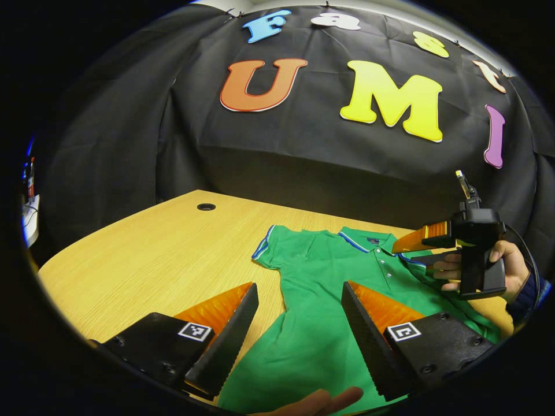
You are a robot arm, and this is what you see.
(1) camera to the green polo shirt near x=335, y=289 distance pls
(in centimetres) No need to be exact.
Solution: 23 centimetres, roughly.
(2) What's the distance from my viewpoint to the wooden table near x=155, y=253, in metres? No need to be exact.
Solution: Its depth is about 0.26 metres.
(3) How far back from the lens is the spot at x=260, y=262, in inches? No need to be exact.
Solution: It's about 11 inches away.
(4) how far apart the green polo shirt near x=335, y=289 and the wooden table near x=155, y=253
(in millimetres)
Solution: 300 millimetres
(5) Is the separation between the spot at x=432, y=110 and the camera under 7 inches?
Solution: No
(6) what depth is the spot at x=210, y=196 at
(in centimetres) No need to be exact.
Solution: 58 centimetres.
